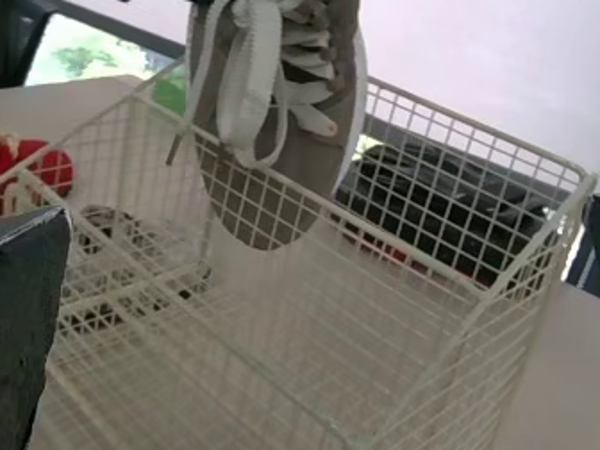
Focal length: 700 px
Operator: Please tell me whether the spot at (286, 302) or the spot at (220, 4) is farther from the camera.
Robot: I think the spot at (286, 302).
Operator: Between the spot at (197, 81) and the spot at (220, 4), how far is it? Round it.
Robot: approx 5 cm
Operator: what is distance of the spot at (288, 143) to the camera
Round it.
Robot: About 35 cm from the camera.
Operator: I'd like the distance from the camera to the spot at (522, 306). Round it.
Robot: 30 cm, roughly.
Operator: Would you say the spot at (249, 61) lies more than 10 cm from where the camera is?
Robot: Yes
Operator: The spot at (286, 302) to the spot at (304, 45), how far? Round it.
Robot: Roughly 28 cm.
